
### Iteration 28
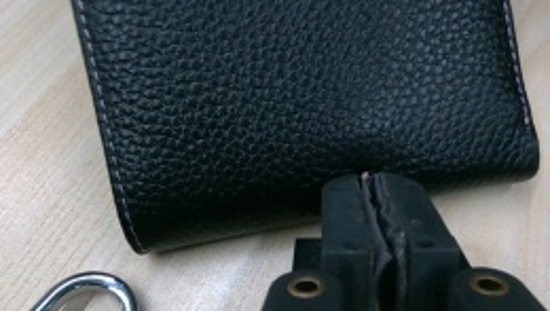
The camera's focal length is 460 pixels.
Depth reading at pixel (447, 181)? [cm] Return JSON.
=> {"result_cm": 10.7}
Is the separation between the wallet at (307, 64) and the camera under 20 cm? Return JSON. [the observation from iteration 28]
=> {"result": true}

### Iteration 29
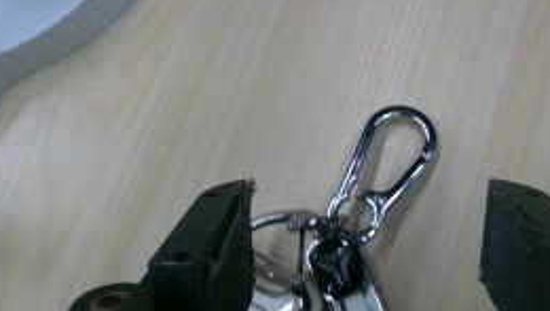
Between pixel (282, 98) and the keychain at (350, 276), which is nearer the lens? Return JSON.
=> {"result": "keychain at (350, 276)"}
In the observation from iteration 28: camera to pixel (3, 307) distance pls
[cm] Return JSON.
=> {"result_cm": 11.4}
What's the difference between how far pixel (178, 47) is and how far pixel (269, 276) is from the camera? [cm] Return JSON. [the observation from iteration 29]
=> {"result_cm": 5.3}
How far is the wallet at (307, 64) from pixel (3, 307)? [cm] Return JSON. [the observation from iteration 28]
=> {"result_cm": 9.1}
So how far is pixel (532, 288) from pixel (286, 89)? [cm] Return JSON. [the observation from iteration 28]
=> {"result_cm": 7.3}
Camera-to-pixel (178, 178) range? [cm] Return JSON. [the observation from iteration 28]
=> {"result_cm": 10.7}
